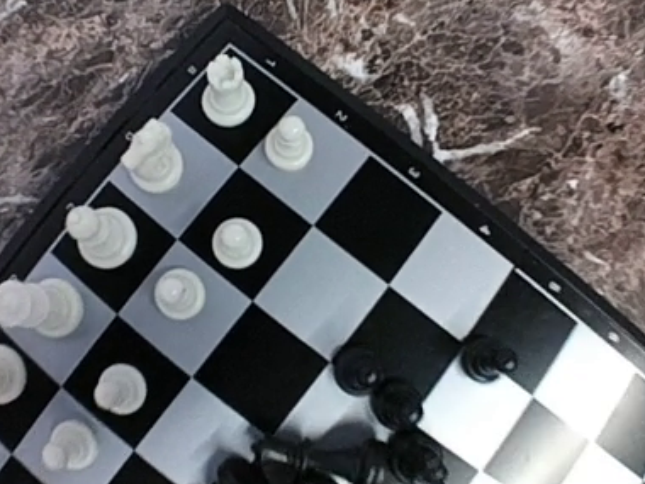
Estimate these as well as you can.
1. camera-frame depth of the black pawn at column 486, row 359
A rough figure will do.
18 centimetres.
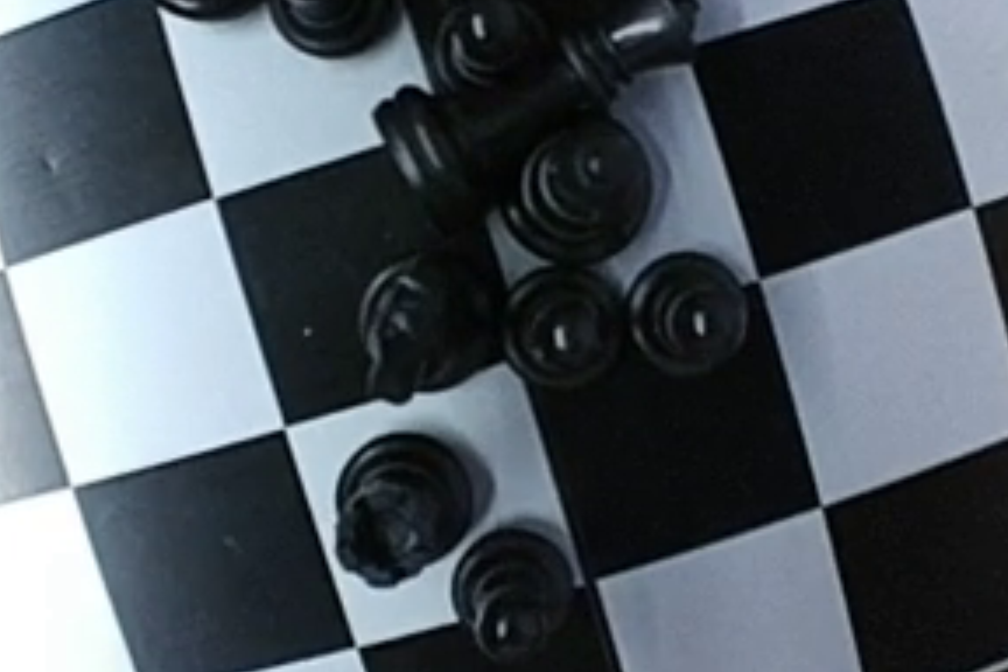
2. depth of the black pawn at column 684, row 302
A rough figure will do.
14 centimetres.
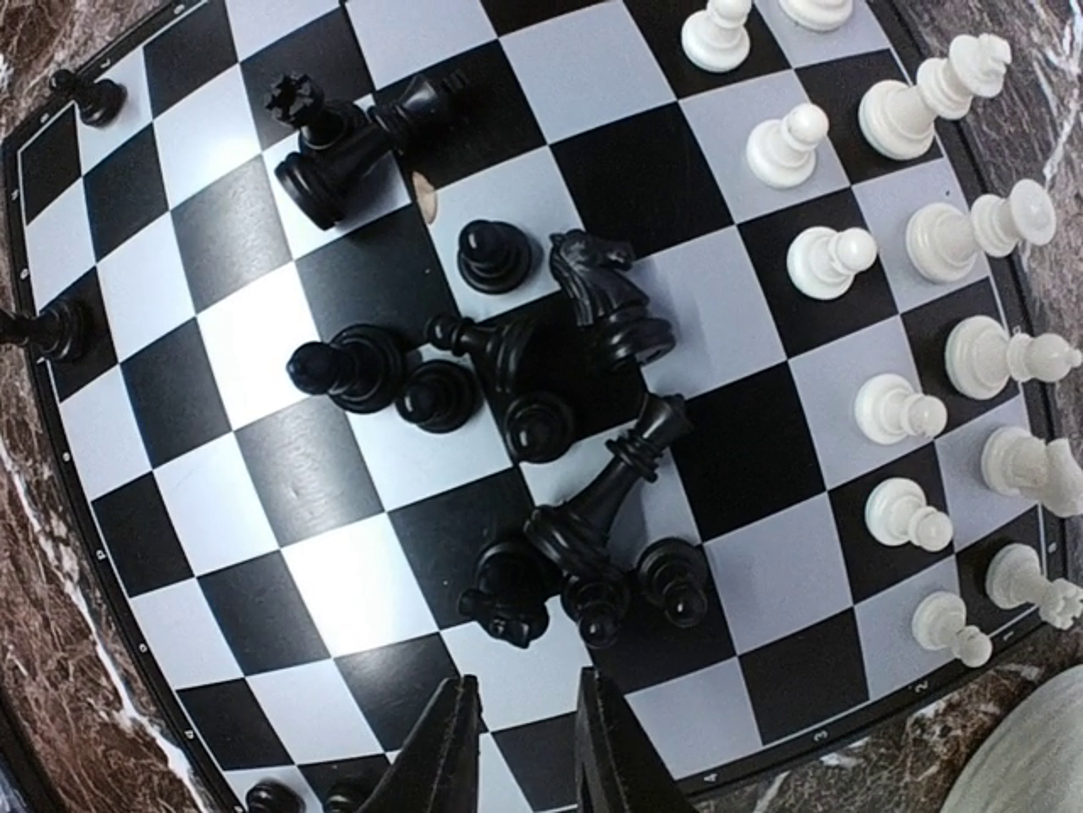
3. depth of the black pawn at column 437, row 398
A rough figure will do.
12 centimetres.
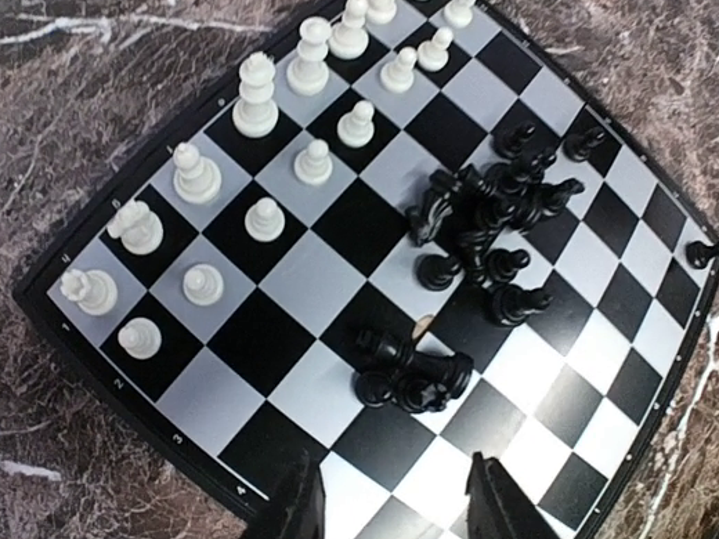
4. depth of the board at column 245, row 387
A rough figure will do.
17 centimetres.
